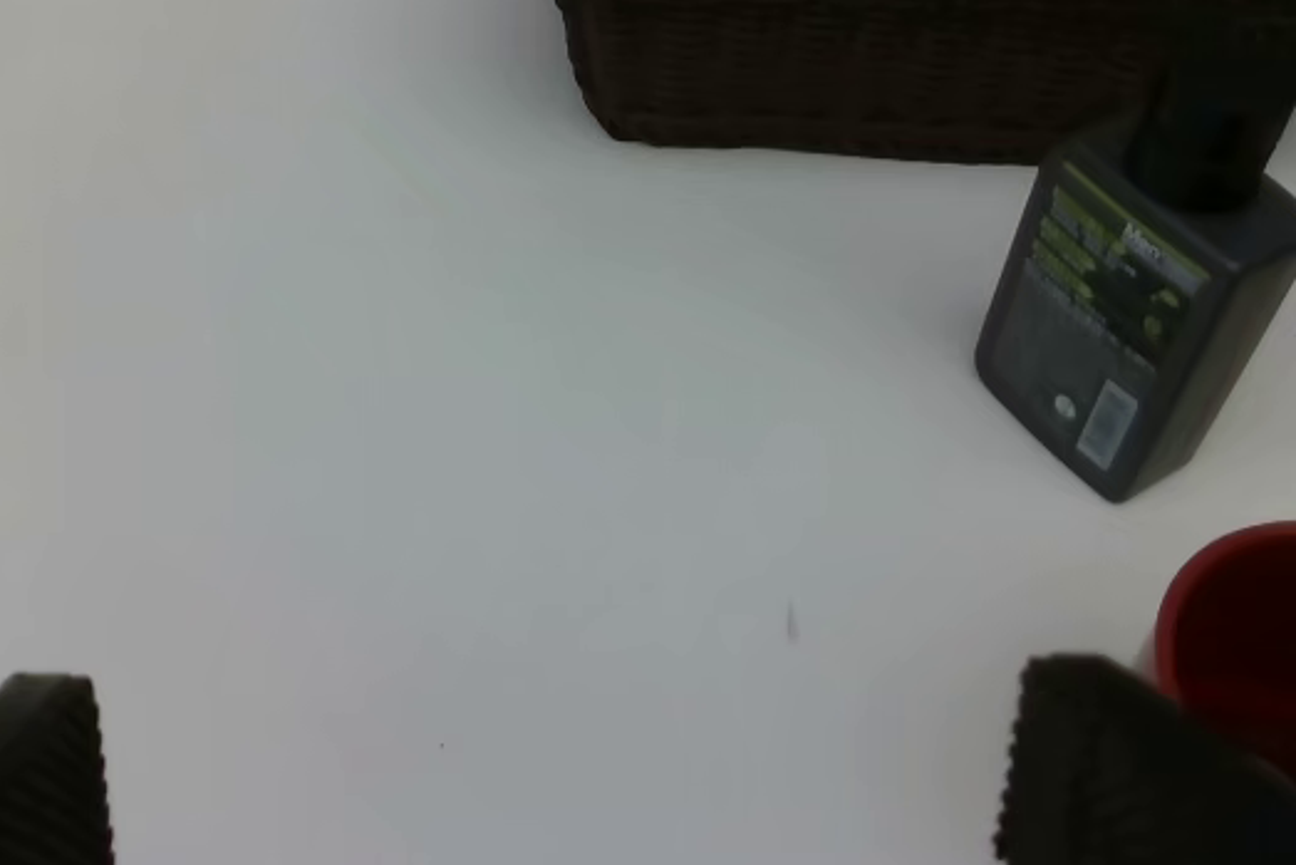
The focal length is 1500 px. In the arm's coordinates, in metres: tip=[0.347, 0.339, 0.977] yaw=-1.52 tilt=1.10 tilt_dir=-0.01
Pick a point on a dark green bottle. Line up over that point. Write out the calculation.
Dark green bottle: pixel (1136, 301)
Where the gripper would land: below the image
Offset right in the image ≈ 0.186 m
Offset up in the image ≈ 0.214 m
Image right, in the arm's axes = (cos(yaw), sin(yaw)) = (cos(-1.52), sin(-1.52)) = (0.051, -0.999)
Image up, in the arm's axes = (-sin(yaw), cos(yaw)) = (0.999, 0.051)
Move = offset right × image right + offset up × image up = 0.186 × (0.051, -0.999) + 0.214 × (0.999, 0.051) = (0.223, -0.175) m
Target = tip + move = (0.347, 0.339) + (0.223, -0.175) = (0.570, 0.164) m
Length of the move = √(0.223² + (-0.175)²) = 0.283 m
Lined up to begin with (within 0.02 m)? 0.283 ≥ 0.02, so no
